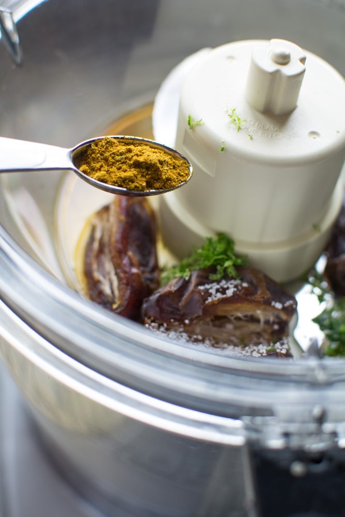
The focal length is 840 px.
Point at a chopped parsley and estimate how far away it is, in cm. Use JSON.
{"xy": [207, 259], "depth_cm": 23.7}
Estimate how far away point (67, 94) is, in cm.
27.5
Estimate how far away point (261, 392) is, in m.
0.18
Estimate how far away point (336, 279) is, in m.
0.26
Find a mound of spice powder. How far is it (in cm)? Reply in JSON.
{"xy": [132, 164], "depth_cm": 22.0}
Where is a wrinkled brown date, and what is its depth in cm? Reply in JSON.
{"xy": [223, 308], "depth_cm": 23.1}
